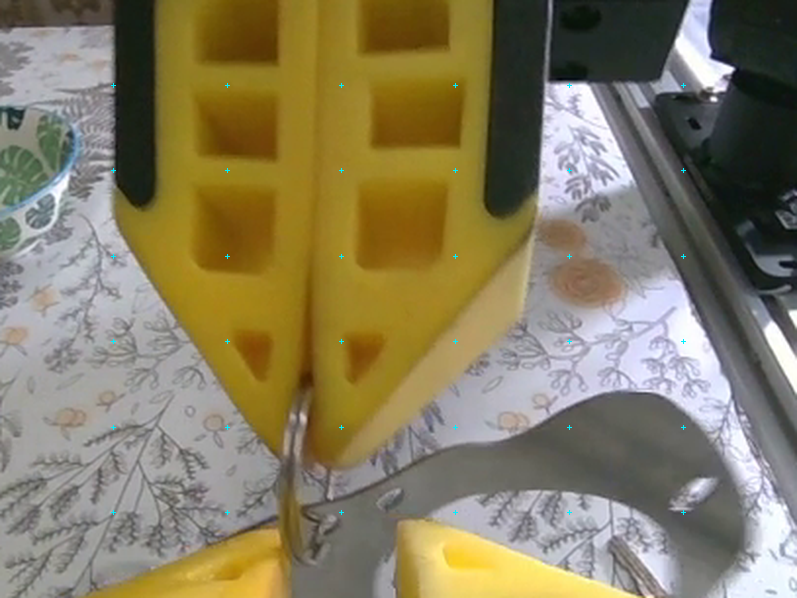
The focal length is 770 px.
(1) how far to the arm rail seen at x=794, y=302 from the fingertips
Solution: 0.384 m
